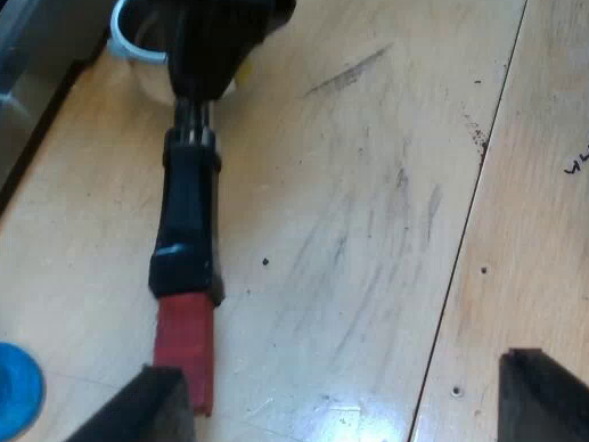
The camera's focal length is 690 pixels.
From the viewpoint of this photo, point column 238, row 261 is 38.3 centimeters away.
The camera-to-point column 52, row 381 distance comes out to 35.5 centimeters.
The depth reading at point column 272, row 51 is 45.0 centimeters.
